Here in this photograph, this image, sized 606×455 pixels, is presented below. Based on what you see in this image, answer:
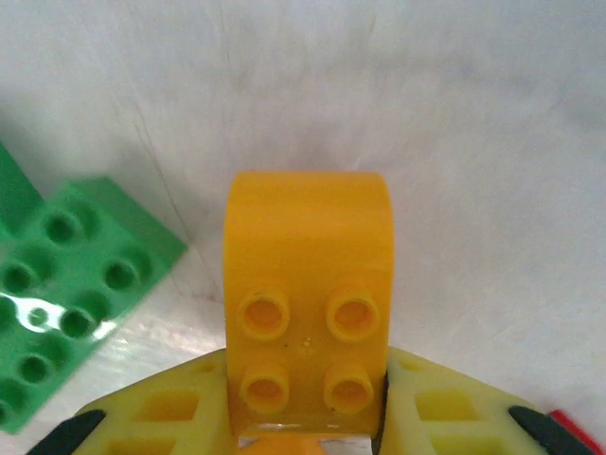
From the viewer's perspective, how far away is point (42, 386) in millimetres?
93

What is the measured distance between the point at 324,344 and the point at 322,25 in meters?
0.080

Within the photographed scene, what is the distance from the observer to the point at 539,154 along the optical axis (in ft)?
0.357

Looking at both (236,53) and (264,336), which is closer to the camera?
(264,336)

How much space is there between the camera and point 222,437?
0.229 ft

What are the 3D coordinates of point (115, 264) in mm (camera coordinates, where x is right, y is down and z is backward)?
(-44, 9, -88)

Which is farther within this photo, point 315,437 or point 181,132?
point 181,132

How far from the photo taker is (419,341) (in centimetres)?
11.9

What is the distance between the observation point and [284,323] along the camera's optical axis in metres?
0.066

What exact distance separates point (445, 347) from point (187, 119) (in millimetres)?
105

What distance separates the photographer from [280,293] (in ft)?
0.221

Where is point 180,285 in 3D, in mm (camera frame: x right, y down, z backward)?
(-35, 17, -110)

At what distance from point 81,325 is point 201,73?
0.071m

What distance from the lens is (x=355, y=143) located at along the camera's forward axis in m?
0.105

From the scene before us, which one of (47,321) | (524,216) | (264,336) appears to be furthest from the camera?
(524,216)

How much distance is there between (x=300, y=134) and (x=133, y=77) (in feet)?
0.152

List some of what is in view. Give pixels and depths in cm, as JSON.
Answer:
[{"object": "yellow-orange lego", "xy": [308, 275], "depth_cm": 6.8}]

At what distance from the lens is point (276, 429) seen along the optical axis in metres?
0.076
